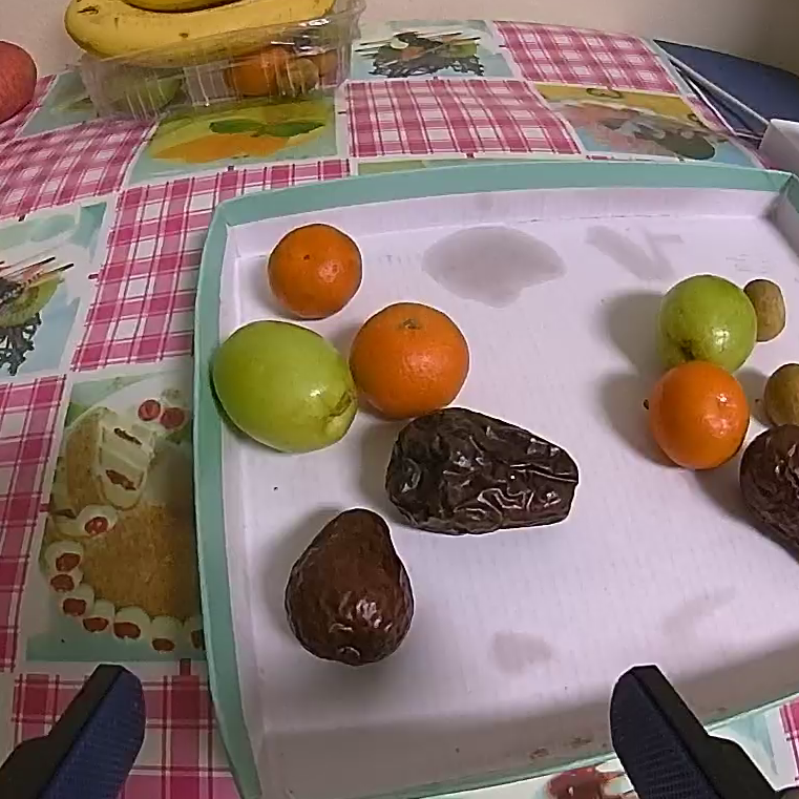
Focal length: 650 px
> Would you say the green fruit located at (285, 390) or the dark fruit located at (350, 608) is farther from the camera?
I'd go with the green fruit.
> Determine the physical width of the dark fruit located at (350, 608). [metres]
0.034 m wide.
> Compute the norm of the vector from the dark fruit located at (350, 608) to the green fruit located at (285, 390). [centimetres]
approx 7.1 cm
